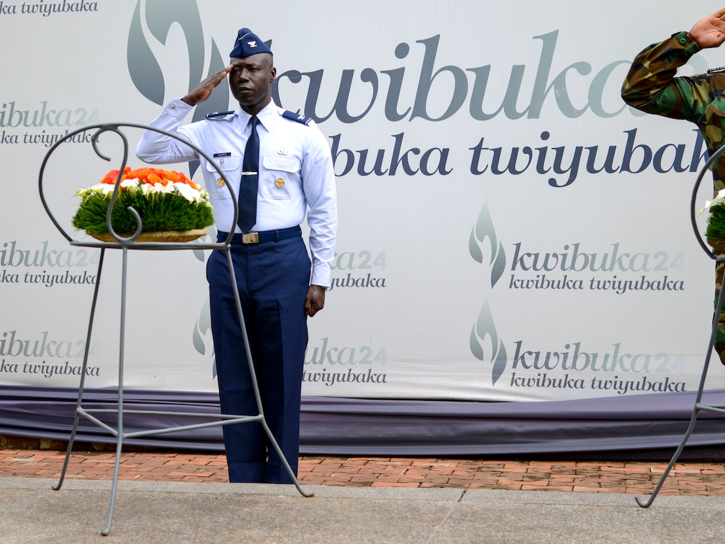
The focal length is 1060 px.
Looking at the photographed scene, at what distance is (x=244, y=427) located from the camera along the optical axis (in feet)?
12.5

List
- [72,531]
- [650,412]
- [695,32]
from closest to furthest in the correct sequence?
[72,531], [695,32], [650,412]

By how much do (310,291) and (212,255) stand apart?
39 cm

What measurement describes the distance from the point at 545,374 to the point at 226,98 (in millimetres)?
2027

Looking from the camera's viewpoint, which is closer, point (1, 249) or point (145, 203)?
point (145, 203)

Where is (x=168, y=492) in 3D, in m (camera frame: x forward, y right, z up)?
(2.97, -0.55, -0.62)

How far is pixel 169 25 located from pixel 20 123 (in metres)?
0.93

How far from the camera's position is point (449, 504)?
9.17 ft

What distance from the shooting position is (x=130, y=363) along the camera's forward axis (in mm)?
5268

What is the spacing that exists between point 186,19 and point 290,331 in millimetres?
2078

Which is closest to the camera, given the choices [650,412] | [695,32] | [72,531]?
[72,531]

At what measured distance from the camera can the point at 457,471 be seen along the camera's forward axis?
4.95m

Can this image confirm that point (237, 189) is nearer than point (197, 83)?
Yes

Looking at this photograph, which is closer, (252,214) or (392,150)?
(252,214)

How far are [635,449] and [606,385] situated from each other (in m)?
0.32

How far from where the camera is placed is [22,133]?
17.4 feet

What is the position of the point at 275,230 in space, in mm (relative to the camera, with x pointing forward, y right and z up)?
(3839, -316, 151)

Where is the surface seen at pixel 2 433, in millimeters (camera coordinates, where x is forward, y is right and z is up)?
(5444, -1888, -848)

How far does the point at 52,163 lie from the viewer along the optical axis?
5.31 meters

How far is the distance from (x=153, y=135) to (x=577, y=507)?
2.15m

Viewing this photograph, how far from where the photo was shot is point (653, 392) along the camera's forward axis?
498 cm

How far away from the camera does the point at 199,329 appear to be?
206 inches

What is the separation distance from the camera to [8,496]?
9.45 ft
